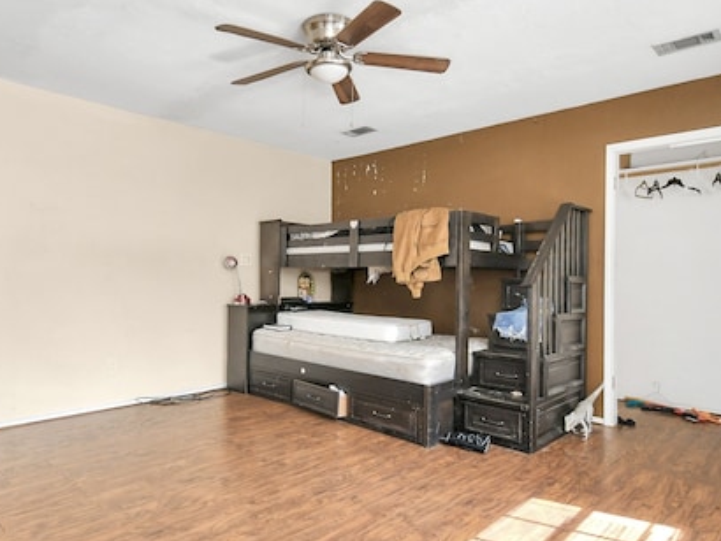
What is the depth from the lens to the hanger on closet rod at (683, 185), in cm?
458.6
